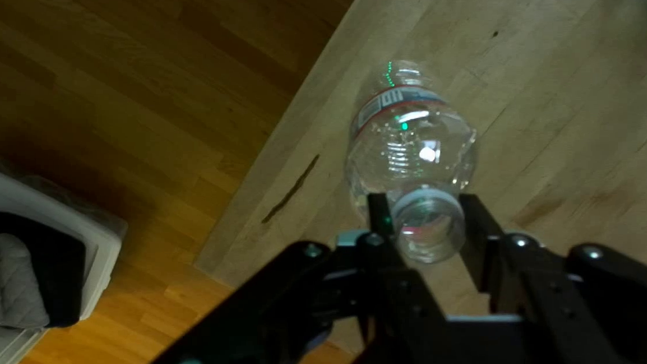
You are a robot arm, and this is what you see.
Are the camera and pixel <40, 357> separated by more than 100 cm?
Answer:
yes
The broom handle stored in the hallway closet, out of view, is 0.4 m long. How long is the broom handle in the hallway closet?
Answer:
The broom handle is 0.4 m long.
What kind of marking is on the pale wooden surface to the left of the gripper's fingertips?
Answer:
A dark, narrow streak
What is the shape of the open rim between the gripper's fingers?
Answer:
Round
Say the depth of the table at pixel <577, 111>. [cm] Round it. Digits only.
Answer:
31
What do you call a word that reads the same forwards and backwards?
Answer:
A palindrome
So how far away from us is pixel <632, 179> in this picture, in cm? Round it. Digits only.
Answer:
33
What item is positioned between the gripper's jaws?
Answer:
A clear plastic bottle
